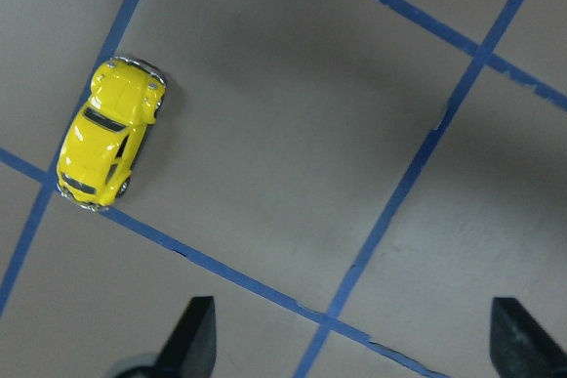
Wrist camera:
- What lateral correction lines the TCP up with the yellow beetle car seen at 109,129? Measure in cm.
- 15.0 cm to the left
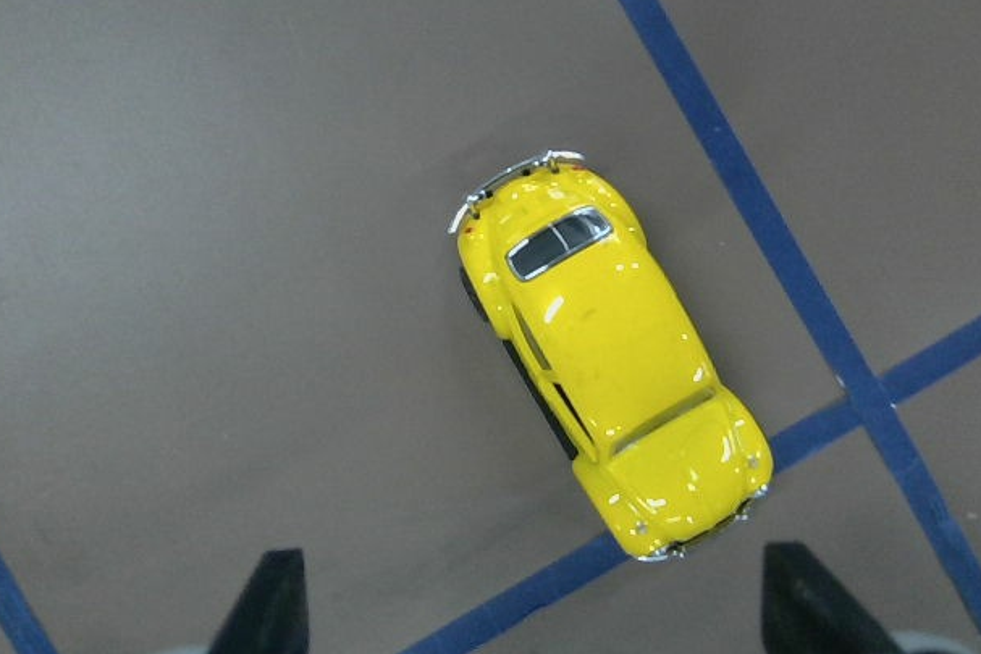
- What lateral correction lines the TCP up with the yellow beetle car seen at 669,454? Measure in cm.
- 3.7 cm to the right
